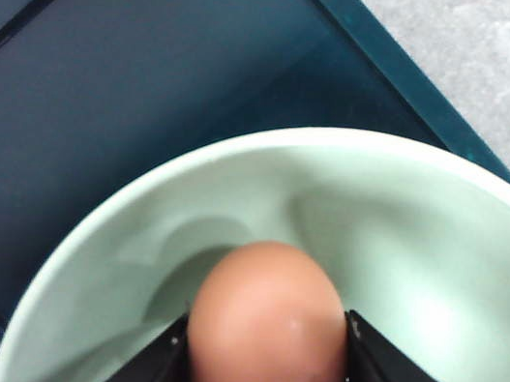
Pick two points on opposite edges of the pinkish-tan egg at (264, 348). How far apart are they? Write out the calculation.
Physical size ≈ 3.7 cm
Endpoints: (189, 348), (345, 348)
Size in the image = 345 - 189 = 156 px
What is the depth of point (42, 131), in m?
0.142
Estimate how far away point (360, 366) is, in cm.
10.0
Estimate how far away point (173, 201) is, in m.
0.098
